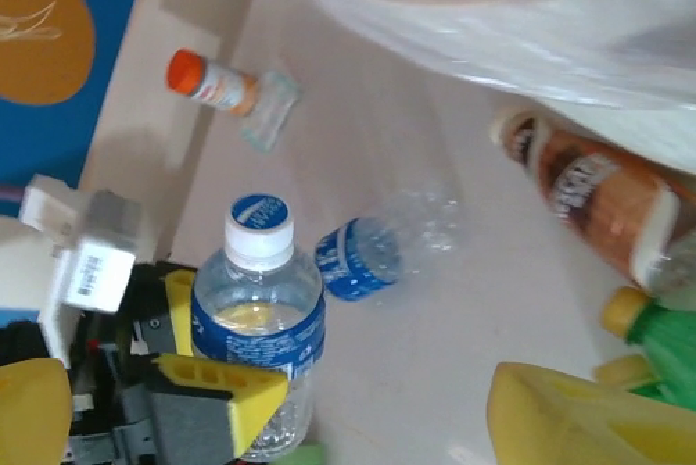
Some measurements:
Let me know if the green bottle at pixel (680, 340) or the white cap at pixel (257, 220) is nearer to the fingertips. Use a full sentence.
Among the green bottle at pixel (680, 340) and the white cap at pixel (257, 220), the end effector's fingertips are closer to the white cap.
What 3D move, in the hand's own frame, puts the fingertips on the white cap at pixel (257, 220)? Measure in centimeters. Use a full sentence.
Move the gripper 0.9 cm to the left, 4.4 cm down and 13.5 cm forward.
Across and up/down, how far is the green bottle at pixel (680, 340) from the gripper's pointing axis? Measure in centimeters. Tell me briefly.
Go 21.1 cm to the right and 12.5 cm down.
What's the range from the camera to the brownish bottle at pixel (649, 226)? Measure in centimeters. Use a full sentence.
The brownish bottle at pixel (649, 226) is at a depth of 28.8 cm.
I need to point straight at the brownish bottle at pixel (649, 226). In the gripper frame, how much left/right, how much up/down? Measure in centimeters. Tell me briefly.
Go 19.9 cm to the right and 7.4 cm down.
